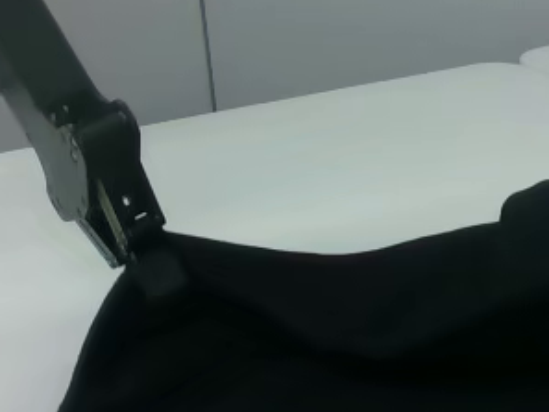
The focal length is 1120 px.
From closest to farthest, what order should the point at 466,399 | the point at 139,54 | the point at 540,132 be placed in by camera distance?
1. the point at 466,399
2. the point at 540,132
3. the point at 139,54

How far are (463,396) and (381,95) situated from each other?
0.40 metres

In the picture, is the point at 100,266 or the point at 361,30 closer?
the point at 100,266

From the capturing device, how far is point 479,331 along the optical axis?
43.6cm

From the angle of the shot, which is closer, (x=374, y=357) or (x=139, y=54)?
(x=374, y=357)

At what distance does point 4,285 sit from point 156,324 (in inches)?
4.10

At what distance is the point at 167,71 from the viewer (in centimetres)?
89.2

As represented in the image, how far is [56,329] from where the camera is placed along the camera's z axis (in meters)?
0.49

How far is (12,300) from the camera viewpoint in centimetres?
52.7

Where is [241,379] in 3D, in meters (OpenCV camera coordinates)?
(-0.013, 0.068, 0.434)

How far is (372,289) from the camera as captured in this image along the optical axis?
48.8 cm

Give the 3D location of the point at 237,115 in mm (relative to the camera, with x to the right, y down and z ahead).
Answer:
(-26, -63, 771)

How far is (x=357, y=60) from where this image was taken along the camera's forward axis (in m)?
0.90

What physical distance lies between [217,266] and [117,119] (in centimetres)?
12.5

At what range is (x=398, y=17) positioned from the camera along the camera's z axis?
0.89m

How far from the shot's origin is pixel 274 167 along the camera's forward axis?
2.184ft

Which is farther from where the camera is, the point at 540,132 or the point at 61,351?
the point at 540,132

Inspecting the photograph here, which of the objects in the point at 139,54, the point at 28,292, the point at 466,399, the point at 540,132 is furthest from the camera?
the point at 139,54

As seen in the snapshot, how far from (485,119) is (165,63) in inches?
11.43

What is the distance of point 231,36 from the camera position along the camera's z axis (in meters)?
0.88

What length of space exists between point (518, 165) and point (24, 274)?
277 mm

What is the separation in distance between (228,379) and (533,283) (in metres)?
0.13

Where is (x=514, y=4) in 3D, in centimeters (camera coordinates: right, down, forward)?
(19.1, -16.1, 89.5)
